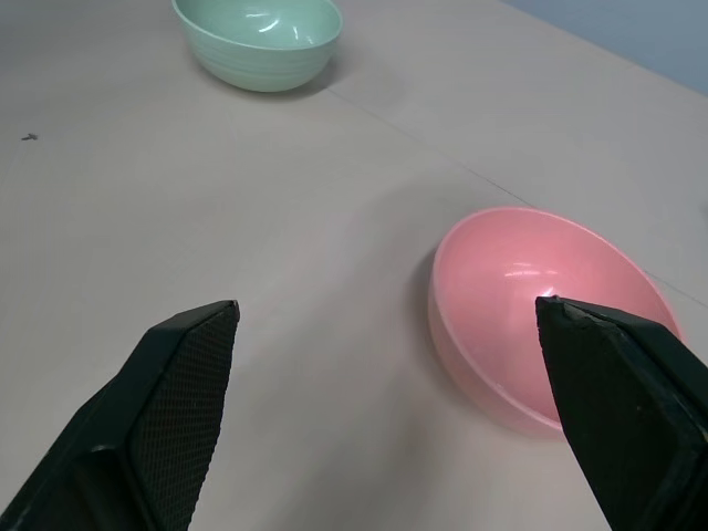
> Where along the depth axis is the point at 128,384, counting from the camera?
Roughly 6.4 centimetres.
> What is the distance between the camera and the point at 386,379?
Roughly 24.3 centimetres.
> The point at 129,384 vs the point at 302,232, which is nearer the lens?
The point at 129,384.
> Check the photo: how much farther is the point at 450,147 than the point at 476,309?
Roughly 12.2 centimetres.
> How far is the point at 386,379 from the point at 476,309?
Roughly 7.3 centimetres.
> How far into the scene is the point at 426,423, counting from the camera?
Roughly 23.3 centimetres.
